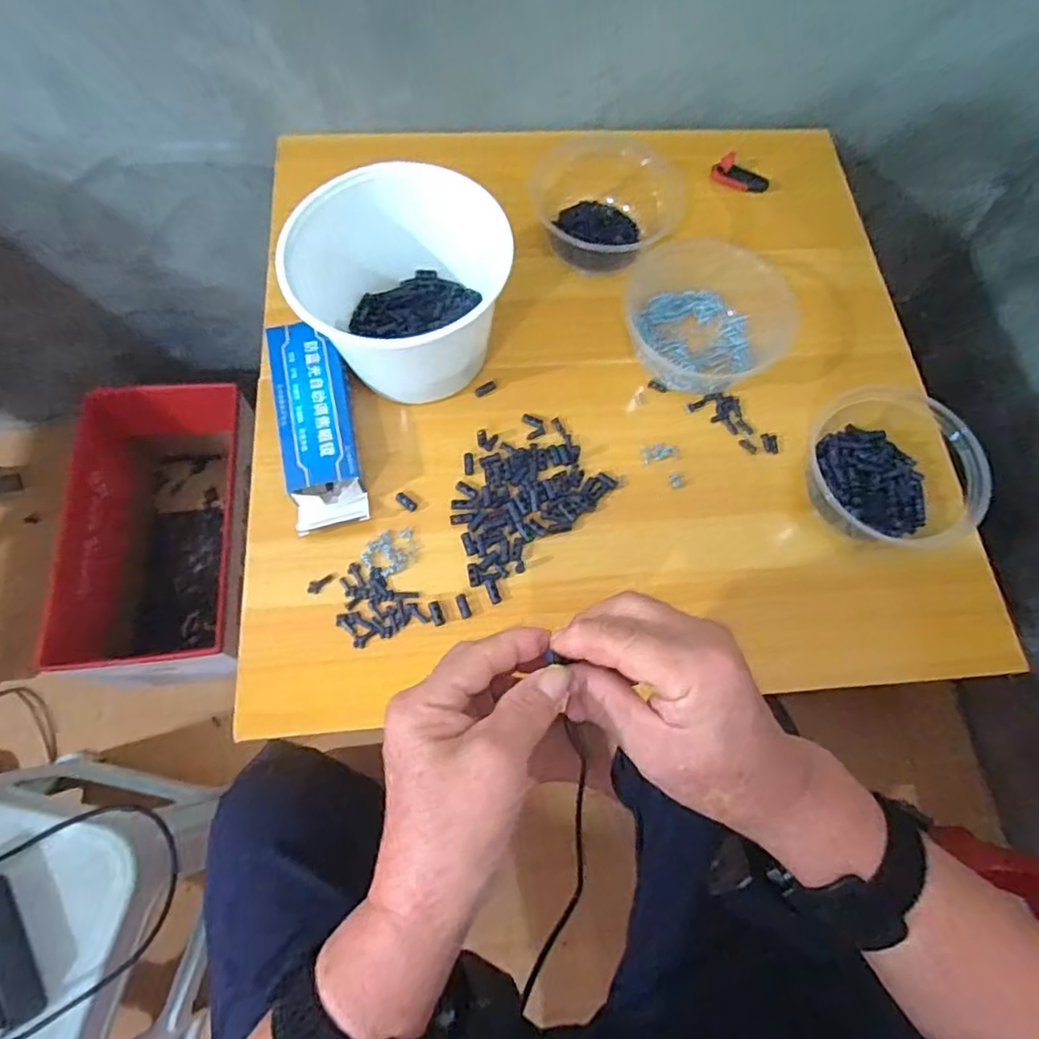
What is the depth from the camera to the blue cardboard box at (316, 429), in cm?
50.3
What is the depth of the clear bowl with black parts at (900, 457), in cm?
50.2
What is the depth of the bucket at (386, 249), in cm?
49.9
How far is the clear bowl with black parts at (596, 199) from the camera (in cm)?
58.5
